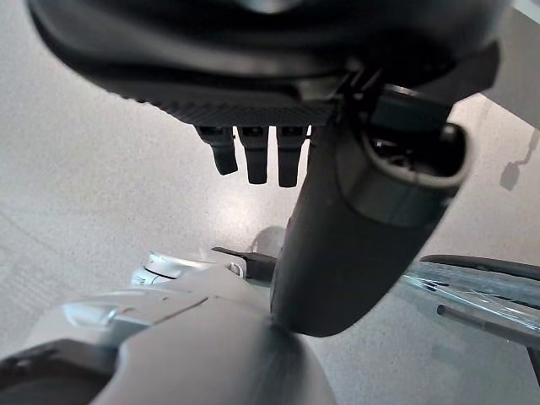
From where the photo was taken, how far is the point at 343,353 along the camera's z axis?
0.55 m

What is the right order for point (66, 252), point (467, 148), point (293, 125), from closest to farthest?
1. point (467, 148)
2. point (293, 125)
3. point (66, 252)

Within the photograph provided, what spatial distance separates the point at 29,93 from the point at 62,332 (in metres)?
0.80

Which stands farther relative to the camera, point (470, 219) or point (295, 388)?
point (470, 219)

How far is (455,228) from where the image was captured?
59.5 centimetres

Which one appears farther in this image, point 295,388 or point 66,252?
point 66,252

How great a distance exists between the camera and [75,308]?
8.2 cm

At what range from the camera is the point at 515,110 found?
0.64 metres

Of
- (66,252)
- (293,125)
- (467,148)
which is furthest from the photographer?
(66,252)

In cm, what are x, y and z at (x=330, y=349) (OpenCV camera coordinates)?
(10.3, 29.7, 54.9)

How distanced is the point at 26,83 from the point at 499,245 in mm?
1161

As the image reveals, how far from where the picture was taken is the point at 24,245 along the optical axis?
0.54 meters

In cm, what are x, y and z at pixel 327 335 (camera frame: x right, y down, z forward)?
(1.5, 4.0, 8.3)

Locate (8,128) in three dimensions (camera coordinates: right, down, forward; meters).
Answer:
(-0.617, -0.186, 0.567)

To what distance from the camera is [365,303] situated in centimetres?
6.5

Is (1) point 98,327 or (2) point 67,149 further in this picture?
(2) point 67,149

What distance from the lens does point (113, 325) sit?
0.07m

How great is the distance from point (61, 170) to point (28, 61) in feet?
0.91

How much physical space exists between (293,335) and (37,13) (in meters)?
0.11

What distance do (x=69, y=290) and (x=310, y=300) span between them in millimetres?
674

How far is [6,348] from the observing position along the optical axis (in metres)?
0.52

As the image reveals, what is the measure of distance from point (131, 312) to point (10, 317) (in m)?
0.71

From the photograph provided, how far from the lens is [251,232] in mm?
582
